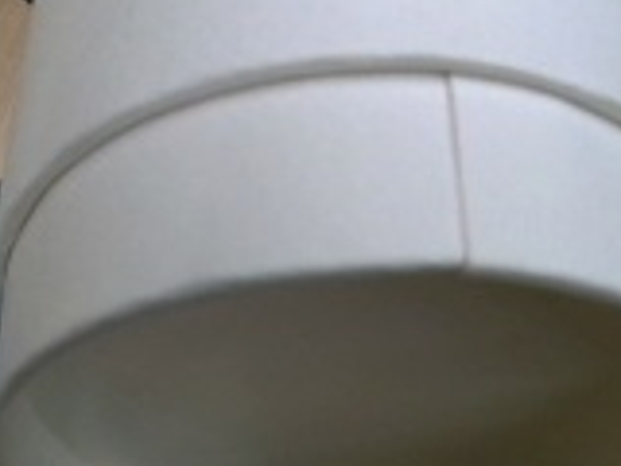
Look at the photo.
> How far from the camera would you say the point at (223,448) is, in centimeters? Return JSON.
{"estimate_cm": 8}
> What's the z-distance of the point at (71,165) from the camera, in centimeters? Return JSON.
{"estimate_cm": 6}
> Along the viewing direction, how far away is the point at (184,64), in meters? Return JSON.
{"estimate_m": 0.06}
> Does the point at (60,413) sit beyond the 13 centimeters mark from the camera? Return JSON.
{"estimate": false}
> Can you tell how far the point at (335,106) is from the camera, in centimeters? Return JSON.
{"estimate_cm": 6}
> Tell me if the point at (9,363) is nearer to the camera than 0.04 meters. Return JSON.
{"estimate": false}
